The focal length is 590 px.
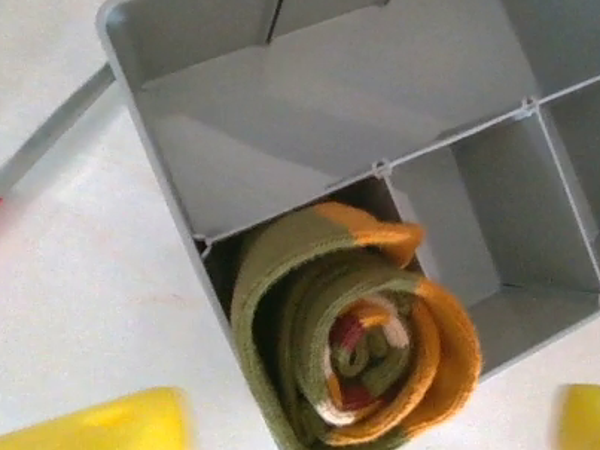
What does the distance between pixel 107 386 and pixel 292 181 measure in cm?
11.2

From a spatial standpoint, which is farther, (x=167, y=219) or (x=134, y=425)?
(x=167, y=219)

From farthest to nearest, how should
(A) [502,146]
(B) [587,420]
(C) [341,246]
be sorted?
1. (A) [502,146]
2. (C) [341,246]
3. (B) [587,420]

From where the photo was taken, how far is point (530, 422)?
0.898 ft

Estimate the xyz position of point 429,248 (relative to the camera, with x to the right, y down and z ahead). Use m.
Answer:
(0.060, 0.011, 0.266)

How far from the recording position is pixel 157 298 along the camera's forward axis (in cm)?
24.8

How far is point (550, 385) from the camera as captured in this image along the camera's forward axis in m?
0.276

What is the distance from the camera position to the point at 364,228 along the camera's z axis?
6.24 inches

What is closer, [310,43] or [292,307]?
[292,307]

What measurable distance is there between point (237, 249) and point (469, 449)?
0.156 m

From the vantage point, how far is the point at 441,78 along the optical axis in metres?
0.274

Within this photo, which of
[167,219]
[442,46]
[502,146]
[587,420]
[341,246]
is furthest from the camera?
[442,46]

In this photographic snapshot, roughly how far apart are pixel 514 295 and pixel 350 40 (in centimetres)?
13.7

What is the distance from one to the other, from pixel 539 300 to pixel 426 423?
94mm

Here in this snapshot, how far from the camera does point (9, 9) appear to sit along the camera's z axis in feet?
0.791

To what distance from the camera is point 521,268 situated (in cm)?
24.8

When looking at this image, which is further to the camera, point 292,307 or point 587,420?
point 292,307

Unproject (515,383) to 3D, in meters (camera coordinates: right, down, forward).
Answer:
(0.103, 0.076, 0.273)

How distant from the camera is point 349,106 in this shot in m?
0.266

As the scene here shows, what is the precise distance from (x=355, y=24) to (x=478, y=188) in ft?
0.311

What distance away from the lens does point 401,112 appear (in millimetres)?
270

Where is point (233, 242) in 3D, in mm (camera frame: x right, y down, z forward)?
(-22, 5, 198)

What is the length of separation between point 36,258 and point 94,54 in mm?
85
